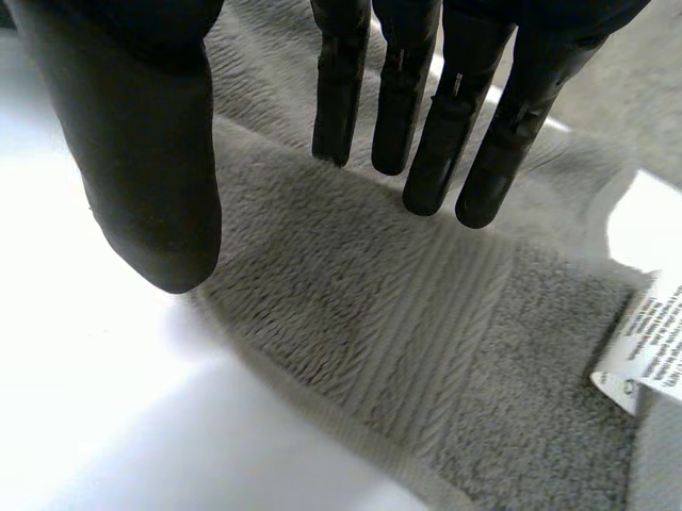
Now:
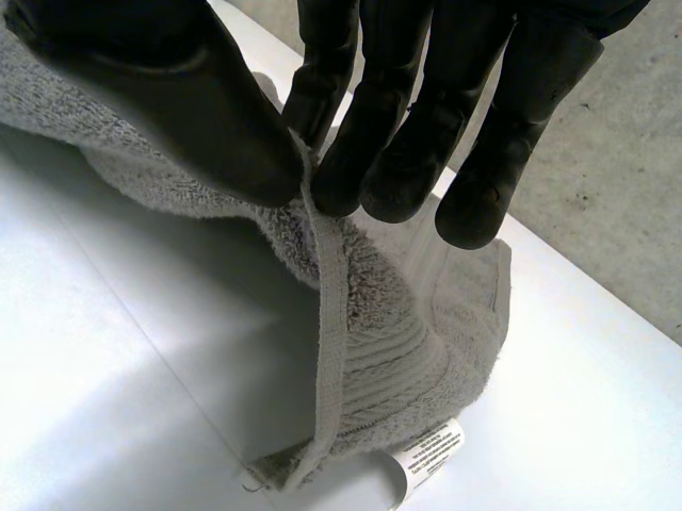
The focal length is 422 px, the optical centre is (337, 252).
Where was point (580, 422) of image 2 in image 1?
out of view
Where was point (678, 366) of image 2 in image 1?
out of view
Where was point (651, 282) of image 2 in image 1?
out of view
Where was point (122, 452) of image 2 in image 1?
[197, 419]
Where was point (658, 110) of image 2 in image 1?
out of view
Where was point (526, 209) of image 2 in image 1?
[649, 152]
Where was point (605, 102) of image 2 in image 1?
out of view
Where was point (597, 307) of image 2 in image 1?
out of view
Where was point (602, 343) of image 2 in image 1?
out of view
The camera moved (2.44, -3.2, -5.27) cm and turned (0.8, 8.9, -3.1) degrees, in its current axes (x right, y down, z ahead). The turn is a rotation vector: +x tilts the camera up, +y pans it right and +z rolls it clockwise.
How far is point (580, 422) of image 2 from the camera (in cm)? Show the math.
Match in image 1: out of view, so can't triangulate
Depth by eye: about 31.6 cm
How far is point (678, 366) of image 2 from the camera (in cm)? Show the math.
Match in image 1: out of view, so can't triangulate
Depth by eye: about 47.1 cm
